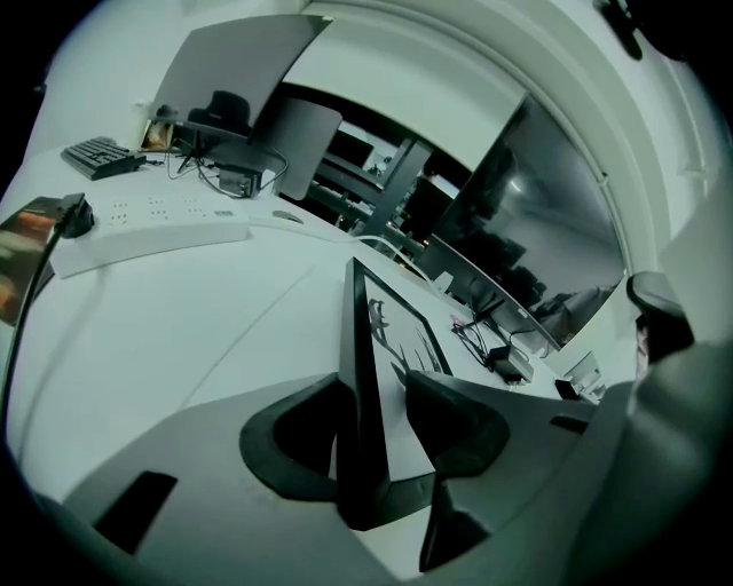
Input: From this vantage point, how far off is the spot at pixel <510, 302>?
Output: 32.3 centimeters
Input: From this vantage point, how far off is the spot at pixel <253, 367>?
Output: 9.2 centimeters
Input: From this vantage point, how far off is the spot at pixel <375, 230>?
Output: 71.6 centimeters
